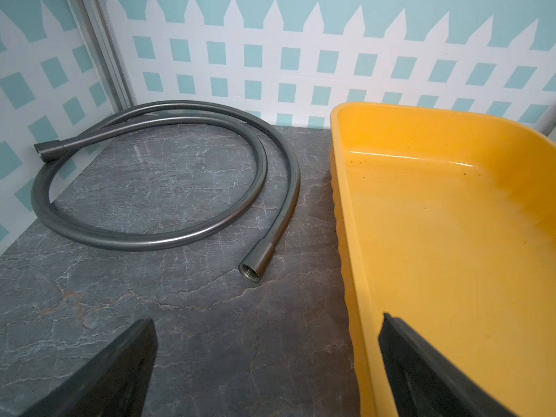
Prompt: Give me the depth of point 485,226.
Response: 27.6 centimeters

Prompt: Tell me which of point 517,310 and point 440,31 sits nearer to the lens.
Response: Point 517,310

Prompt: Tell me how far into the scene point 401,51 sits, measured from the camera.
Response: 36.3 centimeters

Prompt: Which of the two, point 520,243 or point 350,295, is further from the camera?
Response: Point 520,243

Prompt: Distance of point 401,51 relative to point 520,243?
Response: 28.6 centimeters

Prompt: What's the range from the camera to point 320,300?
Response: 20.4 centimeters

